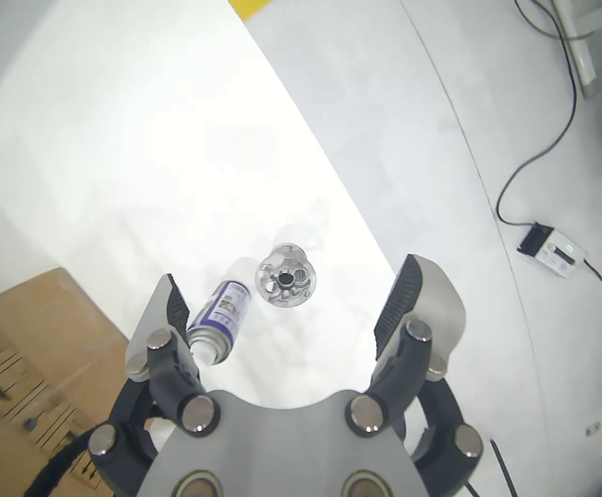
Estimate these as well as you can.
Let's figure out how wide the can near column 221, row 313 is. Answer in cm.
3.9 centimeters
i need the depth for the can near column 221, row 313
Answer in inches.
8.0 inches
